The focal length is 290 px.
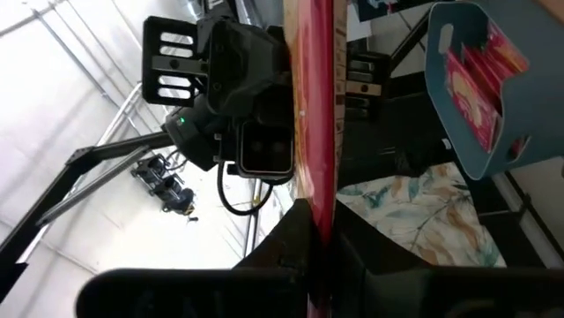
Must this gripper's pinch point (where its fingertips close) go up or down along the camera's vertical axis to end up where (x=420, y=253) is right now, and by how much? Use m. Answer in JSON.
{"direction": "down", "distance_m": 0.642}

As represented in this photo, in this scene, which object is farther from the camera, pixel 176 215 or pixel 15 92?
pixel 176 215

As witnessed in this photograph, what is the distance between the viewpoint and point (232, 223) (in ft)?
12.819

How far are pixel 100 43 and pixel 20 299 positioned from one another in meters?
2.046

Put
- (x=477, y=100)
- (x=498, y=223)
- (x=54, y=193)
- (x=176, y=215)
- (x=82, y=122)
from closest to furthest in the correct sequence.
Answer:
(x=477, y=100) < (x=54, y=193) < (x=498, y=223) < (x=82, y=122) < (x=176, y=215)

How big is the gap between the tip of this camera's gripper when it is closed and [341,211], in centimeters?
2.0

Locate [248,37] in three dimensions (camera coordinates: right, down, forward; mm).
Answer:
(-20, -71, 164)

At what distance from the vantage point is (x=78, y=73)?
90.65 inches

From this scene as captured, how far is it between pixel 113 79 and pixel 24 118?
914 millimetres

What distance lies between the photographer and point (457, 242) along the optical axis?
6.617 ft

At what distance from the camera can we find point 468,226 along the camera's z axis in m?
2.064

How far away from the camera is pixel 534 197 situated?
1.904m

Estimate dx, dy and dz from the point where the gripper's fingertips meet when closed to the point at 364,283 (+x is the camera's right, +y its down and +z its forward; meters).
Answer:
(0.006, 0.006, -0.051)

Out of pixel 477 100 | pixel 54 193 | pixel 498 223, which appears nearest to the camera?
pixel 477 100

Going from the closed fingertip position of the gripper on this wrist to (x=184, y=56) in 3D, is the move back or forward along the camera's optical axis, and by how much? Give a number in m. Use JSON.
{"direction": "forward", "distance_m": 0.100}

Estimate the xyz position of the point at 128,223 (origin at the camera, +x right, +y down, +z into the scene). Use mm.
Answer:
(-1367, 543, 2506)

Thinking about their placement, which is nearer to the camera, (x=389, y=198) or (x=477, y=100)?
(x=477, y=100)

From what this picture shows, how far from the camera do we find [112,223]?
235.9cm

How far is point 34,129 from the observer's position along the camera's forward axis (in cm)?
190.6

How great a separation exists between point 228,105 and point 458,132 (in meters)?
0.462

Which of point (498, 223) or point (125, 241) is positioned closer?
point (498, 223)

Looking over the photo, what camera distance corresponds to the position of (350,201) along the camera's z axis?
2518 millimetres

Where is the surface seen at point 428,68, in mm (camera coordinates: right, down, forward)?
(284, -181, 555)

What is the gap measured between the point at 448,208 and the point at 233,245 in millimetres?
2709

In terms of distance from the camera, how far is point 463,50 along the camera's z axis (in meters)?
0.468

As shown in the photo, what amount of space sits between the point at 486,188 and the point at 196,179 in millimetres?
2788

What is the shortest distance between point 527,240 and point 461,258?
446 millimetres
